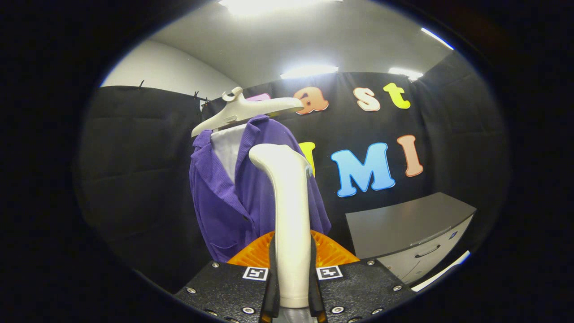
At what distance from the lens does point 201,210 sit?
0.358m

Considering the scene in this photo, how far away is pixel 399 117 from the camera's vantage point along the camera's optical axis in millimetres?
754

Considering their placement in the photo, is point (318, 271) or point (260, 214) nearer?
point (318, 271)

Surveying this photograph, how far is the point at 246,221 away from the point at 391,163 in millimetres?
865

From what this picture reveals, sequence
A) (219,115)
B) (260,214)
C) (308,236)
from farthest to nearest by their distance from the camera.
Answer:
(219,115), (260,214), (308,236)

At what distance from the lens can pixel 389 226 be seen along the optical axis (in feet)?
1.275

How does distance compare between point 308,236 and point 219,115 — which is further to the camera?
point 219,115

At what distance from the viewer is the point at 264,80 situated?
2.865 metres

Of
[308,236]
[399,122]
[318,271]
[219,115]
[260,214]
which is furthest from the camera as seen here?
[399,122]

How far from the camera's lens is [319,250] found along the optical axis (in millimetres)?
91

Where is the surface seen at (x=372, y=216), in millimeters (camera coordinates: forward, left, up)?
(501, -326, -228)

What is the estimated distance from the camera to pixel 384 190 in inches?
30.03

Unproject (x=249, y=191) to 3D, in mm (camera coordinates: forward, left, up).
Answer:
(339, 103, -66)

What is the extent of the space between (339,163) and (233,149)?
63.5 cm

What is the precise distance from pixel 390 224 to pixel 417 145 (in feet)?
2.347

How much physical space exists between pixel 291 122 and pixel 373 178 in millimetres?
648

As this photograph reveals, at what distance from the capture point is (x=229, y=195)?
33.7 cm

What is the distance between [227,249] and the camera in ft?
1.113

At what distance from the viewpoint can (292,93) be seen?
0.929 m

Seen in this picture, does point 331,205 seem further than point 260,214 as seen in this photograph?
Yes

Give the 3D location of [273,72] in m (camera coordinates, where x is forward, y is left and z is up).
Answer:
(2.587, 0.406, 2.387)

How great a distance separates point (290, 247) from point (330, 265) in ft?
0.114

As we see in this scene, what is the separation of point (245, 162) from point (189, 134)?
0.930m
